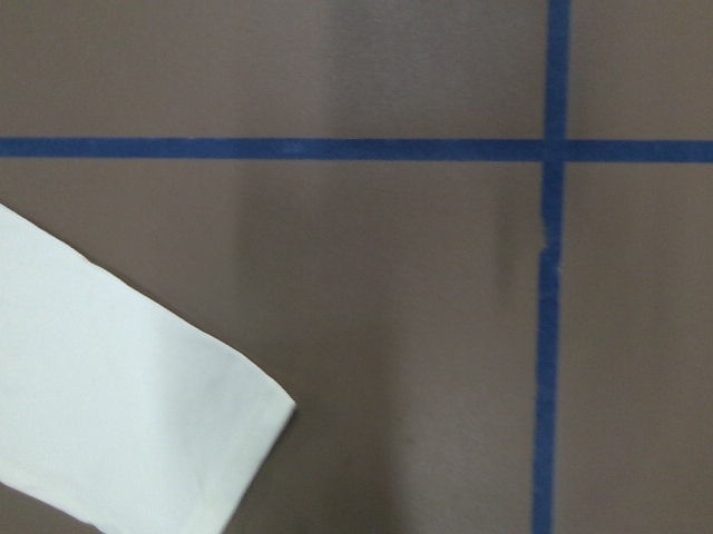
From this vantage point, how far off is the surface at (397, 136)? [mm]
Somewhere near 242 millimeters.

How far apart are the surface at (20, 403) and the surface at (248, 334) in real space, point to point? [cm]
Close to 12.7 centimeters.

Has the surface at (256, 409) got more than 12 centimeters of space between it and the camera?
Yes

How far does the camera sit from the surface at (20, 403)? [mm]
That's 266 millimeters.

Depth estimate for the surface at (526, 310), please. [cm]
Its depth is about 24.2 centimeters.

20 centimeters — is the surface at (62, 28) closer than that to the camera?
No

